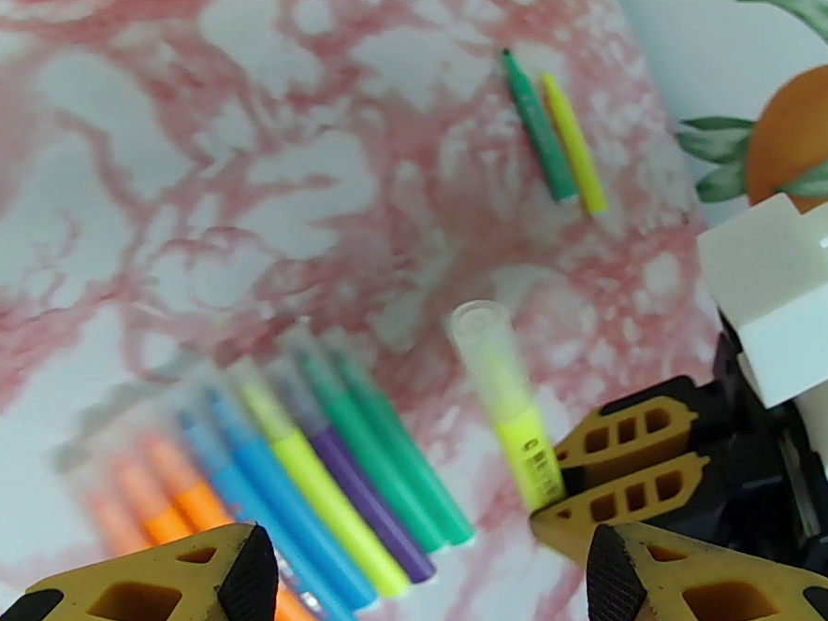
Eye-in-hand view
**Question:** If the camera's view of one object were obstructed by the other after lining them up, which would be doing the obstructing, the pen cap located at (479,324) or the green marker located at (559,179)?
**Answer:** the pen cap

**Question:** If pixels are streamed from the bottom row upward, does the pen cap located at (479,324) arrive before the green marker located at (559,179)?
**Answer:** yes

**Question:** If y counts upward from the bottom of the image, does max(y of the pen cap located at (479,324), y of the green marker located at (559,179)) equal the y of the pen cap located at (479,324)?
**Answer:** no

**Question:** If I poke the green marker located at (559,179) on its right side, will it slide toward the centre of the photo?
**Answer:** yes

